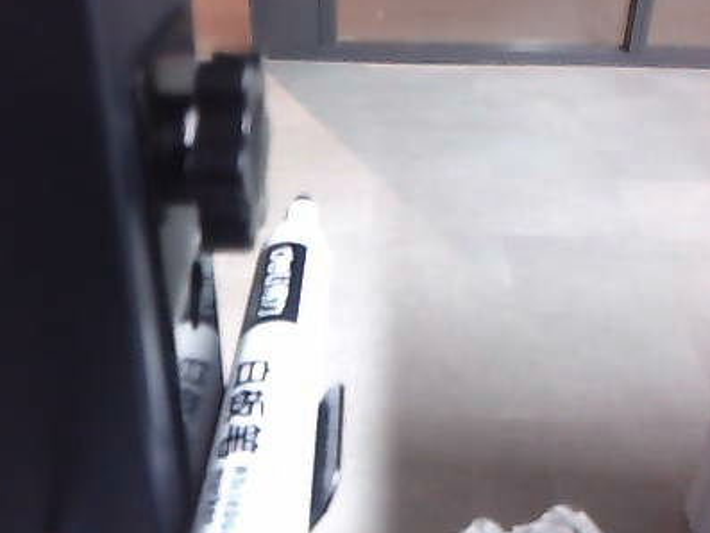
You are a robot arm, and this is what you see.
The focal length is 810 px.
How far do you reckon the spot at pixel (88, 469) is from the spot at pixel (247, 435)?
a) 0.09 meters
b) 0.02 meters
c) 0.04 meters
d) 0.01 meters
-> b) 0.02 meters
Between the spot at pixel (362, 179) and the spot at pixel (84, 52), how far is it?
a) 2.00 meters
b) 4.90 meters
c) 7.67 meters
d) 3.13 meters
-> a) 2.00 meters
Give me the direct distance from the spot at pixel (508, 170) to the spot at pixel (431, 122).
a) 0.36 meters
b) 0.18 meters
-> a) 0.36 meters
